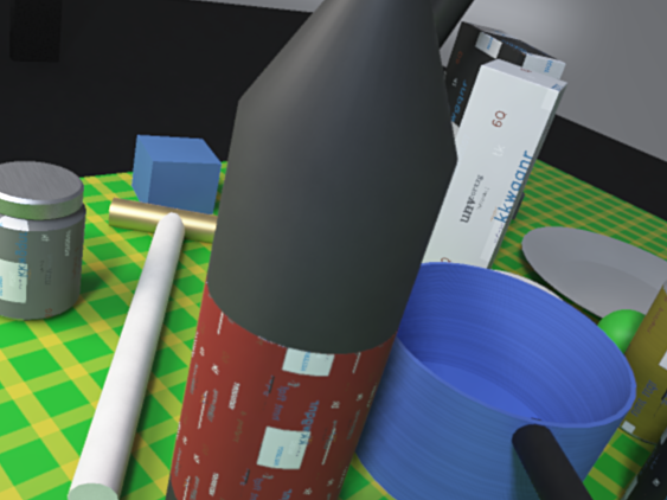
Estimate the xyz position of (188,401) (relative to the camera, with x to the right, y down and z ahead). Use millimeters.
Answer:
(-65, 68, 298)

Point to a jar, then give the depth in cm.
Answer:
(30, 239), 42.7 cm

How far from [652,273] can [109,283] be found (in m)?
0.634

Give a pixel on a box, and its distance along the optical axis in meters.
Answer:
(493,161), 0.601 meters

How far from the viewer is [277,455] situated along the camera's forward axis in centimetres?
27.8

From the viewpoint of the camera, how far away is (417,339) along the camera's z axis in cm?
51.7

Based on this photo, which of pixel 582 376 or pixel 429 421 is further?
pixel 582 376

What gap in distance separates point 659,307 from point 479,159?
204 millimetres

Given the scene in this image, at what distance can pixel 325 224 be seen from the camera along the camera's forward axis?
0.745ft

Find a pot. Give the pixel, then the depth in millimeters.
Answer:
(506, 369), 519 millimeters

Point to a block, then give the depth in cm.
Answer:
(175, 173), 63.0 cm

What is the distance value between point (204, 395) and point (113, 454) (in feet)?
0.339

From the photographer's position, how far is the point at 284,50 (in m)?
0.236

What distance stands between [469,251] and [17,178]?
1.321 feet

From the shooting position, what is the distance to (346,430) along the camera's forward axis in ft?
0.942

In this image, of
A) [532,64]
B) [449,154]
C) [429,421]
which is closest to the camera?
[449,154]

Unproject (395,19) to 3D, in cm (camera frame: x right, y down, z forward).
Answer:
(2.1, -7.7, 21.8)

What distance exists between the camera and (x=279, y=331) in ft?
0.819

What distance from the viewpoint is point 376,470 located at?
1.347 feet

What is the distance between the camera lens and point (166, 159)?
0.624 meters

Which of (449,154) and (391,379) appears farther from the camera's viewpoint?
(391,379)
